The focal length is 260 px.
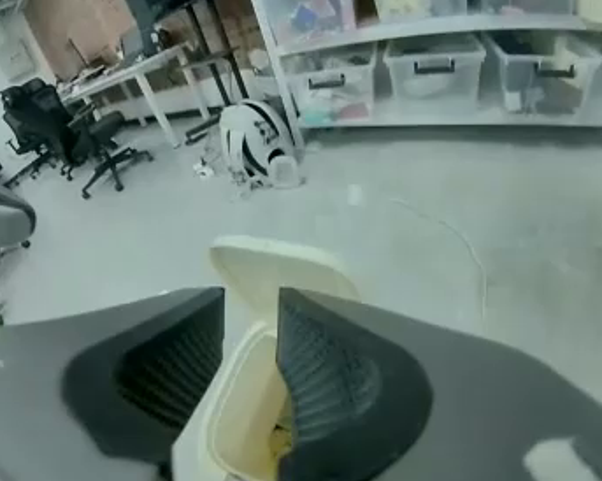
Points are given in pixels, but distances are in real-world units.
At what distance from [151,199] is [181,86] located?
4.517ft

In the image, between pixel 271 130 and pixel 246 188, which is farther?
pixel 246 188

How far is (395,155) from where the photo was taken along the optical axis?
1242 mm

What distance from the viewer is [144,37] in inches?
59.70

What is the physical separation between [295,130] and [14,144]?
14.958 ft

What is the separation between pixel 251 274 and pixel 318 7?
1106mm

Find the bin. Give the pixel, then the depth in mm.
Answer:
(250, 390), 447 mm

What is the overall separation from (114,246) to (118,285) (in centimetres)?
30.8

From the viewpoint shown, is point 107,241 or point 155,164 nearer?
point 107,241

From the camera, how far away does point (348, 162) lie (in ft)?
4.264

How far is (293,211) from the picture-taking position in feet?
3.877

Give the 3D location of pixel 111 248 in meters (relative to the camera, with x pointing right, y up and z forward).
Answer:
(-1.055, -0.103, 1.299)

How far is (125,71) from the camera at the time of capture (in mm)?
1454

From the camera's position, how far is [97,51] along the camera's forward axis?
2060 mm

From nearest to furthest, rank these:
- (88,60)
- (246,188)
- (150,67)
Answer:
1. (246,188)
2. (150,67)
3. (88,60)

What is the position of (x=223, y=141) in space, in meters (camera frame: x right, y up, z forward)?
(-0.376, 0.477, 1.192)

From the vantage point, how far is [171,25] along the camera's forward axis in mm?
1563

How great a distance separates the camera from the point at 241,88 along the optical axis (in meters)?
1.648
